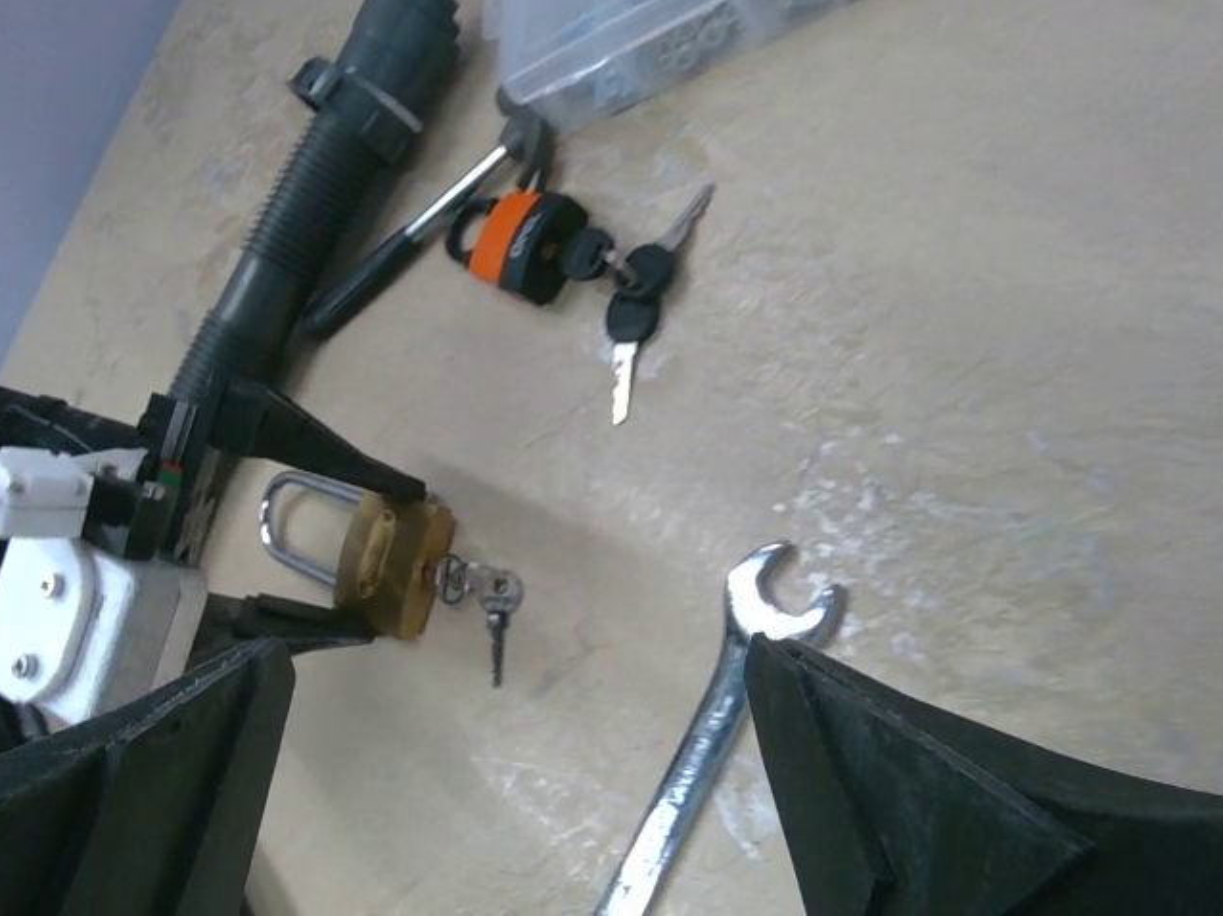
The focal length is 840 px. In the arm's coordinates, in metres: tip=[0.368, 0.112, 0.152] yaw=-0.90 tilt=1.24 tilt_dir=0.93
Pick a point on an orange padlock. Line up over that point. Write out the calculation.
Orange padlock: pixel (512, 244)
Where the gripper would land: (794, 734)
Error right in the image ≈ -0.079 m
Error up in the image ≈ 0.198 m
Image right, in the arm's axes = (cos(yaw), sin(yaw)) = (cos(-0.90), sin(-0.90)) = (0.622, -0.783)
Image up, in the arm's axes = (-sin(yaw), cos(yaw)) = (0.783, 0.622)
Move = error right · image right + error up · image up = -0.079 · (0.622, -0.783) + 0.198 · (0.783, 0.622) = (0.106, 0.185) m
Goal = tip + move = (0.368, 0.112) + (0.106, 0.185) = (0.474, 0.297) m
Length of the move = √(0.106² + 0.185²) = 0.213 m
Lined up to begin with (within 0.02 m)? 0.213 ≥ 0.02, so no
